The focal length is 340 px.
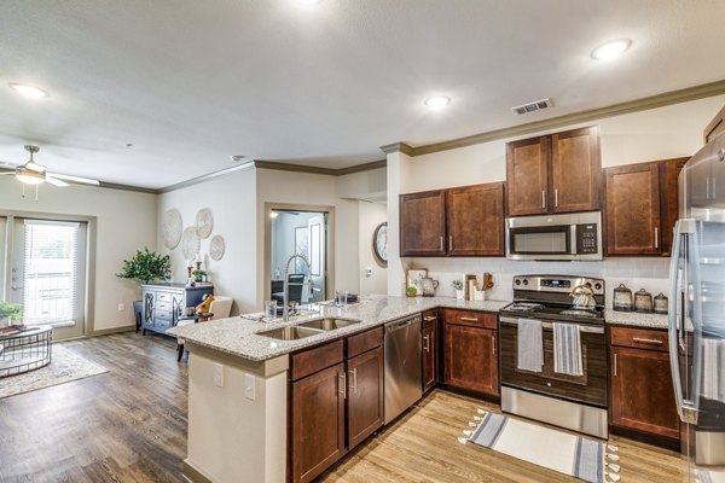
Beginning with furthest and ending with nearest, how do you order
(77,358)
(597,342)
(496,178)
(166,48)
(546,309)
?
(77,358), (496,178), (546,309), (597,342), (166,48)

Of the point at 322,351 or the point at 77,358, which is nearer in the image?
the point at 322,351

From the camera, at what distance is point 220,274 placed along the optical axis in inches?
223

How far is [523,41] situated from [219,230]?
504cm

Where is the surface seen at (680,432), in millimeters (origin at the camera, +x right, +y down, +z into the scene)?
(2229, 1341, 2387)

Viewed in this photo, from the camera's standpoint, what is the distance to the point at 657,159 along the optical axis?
300cm

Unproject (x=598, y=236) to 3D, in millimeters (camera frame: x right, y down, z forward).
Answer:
(2076, -48, 2996)

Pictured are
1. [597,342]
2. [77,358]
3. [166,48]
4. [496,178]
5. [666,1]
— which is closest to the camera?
[666,1]

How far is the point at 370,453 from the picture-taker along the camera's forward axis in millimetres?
2518

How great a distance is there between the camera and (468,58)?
7.99 ft

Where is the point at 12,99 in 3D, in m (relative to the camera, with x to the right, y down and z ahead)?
(-3.10, -1.26, 3.02)

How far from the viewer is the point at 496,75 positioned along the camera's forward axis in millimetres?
2666

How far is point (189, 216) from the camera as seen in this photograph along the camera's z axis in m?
6.38

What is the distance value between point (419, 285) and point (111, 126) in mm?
3891

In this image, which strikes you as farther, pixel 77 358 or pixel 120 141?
pixel 77 358

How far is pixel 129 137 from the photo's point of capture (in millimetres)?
4008

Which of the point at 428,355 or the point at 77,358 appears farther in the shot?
the point at 77,358

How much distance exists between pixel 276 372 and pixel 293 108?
2429 millimetres

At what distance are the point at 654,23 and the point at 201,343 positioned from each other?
3347mm

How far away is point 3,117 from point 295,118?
2.91 metres

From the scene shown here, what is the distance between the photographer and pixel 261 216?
5.05m

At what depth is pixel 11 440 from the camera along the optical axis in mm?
2742

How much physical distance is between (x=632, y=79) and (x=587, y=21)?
1068 millimetres
